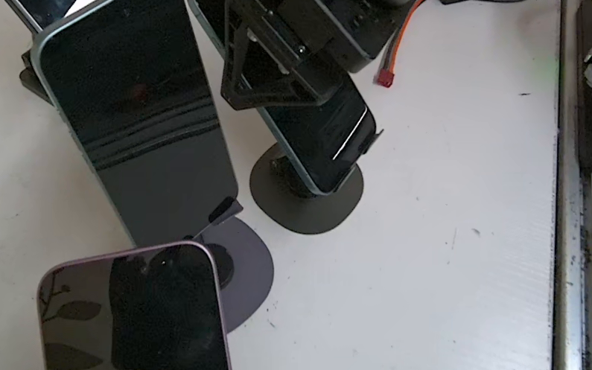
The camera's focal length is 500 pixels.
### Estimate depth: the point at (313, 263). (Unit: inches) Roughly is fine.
14 inches

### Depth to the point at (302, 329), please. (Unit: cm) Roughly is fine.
33 centimetres

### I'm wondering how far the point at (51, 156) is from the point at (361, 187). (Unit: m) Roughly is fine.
0.25 metres

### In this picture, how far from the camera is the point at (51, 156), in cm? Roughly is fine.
39 centimetres

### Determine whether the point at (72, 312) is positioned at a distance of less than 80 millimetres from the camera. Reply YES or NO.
NO

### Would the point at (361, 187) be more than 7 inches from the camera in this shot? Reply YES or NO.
YES

